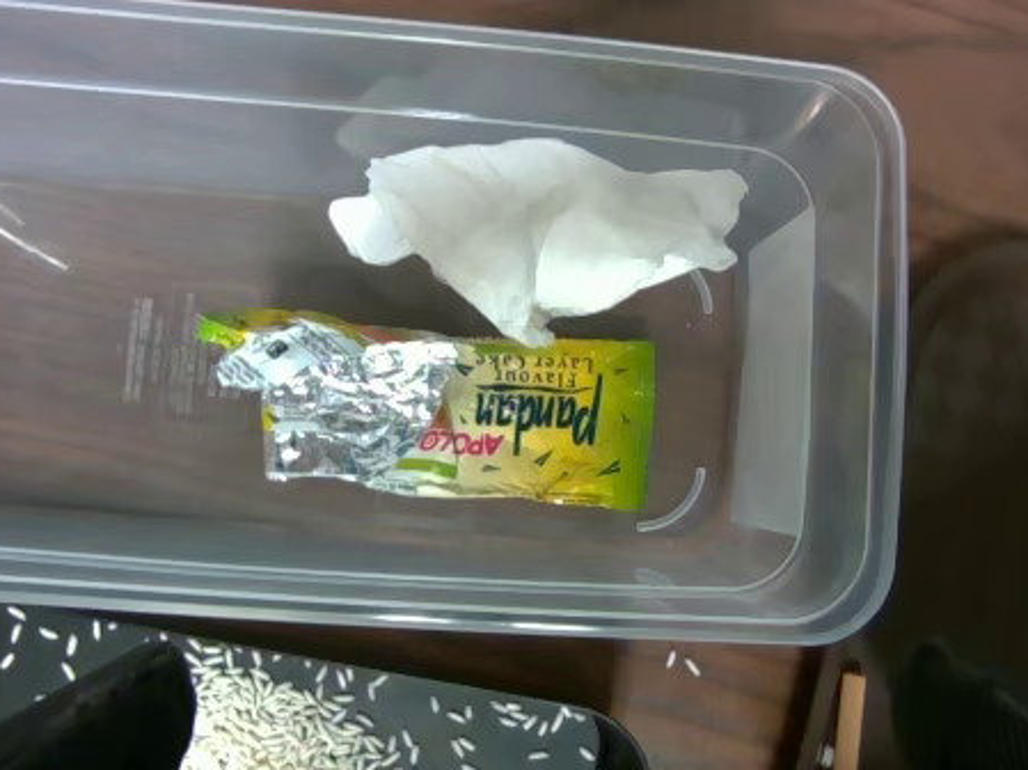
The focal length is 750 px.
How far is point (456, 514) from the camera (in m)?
0.257
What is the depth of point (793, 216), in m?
0.209
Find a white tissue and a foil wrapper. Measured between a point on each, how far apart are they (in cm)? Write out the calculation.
White tissue: at (550, 230), depth: about 20.6 cm
Foil wrapper: at (351, 393), depth: about 22.0 cm
Offset in the image plane: about 7.4 cm
Depth offset = 22.0 - 20.6 = 1.4 cm
Total distance = sqrt(offset in the image plane^2 + depth offset^2) = sqrt(7.4^2 + 1.4^2) = 7.5 cm
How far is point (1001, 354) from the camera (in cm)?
26.8
